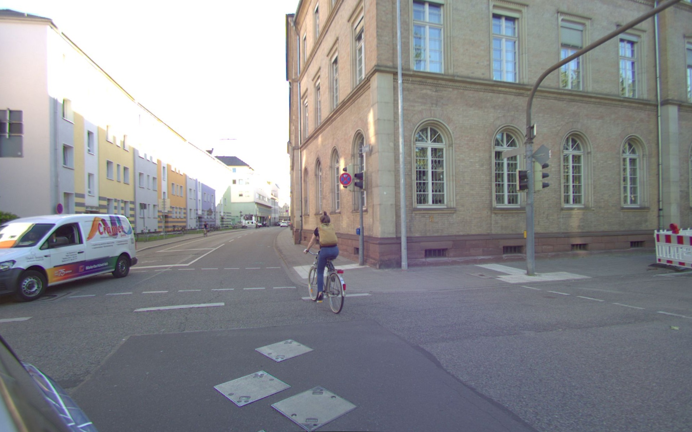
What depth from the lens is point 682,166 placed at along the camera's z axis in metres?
14.4

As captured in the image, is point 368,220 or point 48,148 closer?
point 368,220

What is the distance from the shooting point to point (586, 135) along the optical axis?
1341cm

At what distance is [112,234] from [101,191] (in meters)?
19.3

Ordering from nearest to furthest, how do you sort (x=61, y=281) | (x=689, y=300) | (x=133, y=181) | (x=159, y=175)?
(x=689, y=300)
(x=61, y=281)
(x=133, y=181)
(x=159, y=175)

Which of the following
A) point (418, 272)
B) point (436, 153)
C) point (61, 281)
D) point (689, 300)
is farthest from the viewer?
point (436, 153)

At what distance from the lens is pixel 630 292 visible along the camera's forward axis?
7.18 m

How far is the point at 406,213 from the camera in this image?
405 inches

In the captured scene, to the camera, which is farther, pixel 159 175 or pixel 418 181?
pixel 159 175

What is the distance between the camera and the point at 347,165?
13.9 meters

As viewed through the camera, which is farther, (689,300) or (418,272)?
(418,272)

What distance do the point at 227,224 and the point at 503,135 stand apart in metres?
67.8

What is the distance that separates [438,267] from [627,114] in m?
10.3

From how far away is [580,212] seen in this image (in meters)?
13.2

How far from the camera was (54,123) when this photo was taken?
20027 millimetres

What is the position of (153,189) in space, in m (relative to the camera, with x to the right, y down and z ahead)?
(-19.55, -2.59, 37.58)

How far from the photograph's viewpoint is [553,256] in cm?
1262

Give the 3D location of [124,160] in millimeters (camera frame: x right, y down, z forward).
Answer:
(-17960, -4360, 29833)

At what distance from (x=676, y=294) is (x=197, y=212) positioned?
54.0 meters

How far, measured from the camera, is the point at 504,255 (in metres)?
12.0

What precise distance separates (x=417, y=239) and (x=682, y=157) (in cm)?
1217

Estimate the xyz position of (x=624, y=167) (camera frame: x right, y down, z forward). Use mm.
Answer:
(11022, -1800, 13986)

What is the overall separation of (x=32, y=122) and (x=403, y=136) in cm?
2074
